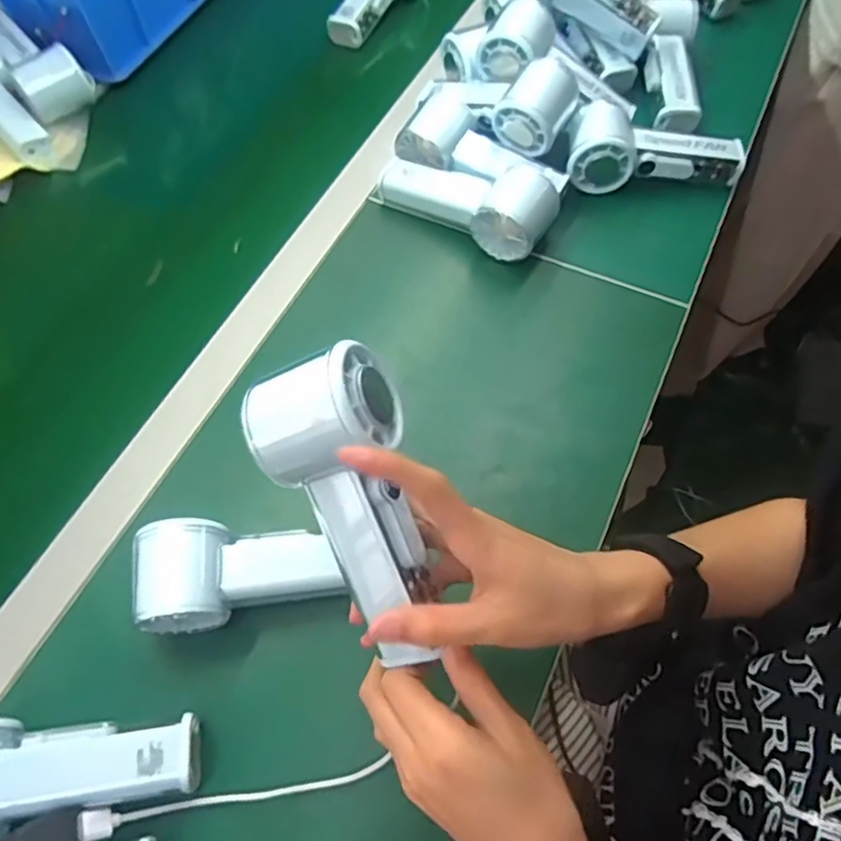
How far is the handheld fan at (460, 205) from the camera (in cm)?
55.4
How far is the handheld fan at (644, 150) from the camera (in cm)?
57.8
